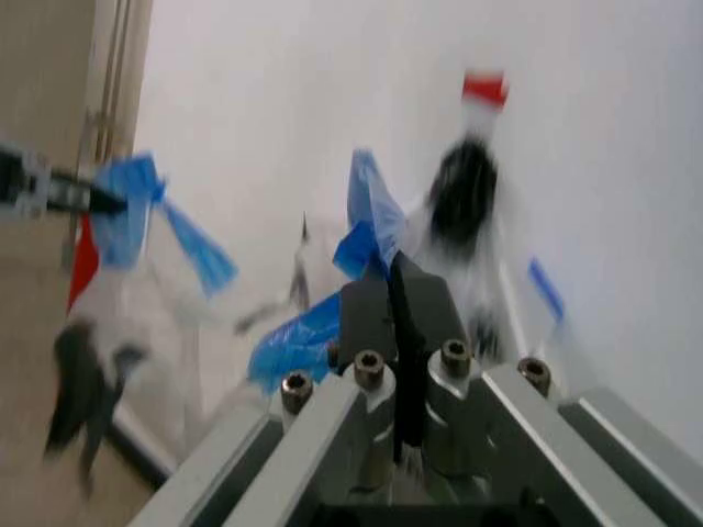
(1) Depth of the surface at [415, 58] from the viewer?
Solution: 542 mm.
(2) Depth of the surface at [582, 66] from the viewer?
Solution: 432 mm.
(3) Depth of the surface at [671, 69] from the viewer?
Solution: 389 mm.
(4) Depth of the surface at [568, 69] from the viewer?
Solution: 439 mm.
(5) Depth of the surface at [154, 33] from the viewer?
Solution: 895 mm.
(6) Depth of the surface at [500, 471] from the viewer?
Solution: 74 mm.
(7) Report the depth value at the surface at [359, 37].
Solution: 595 mm.
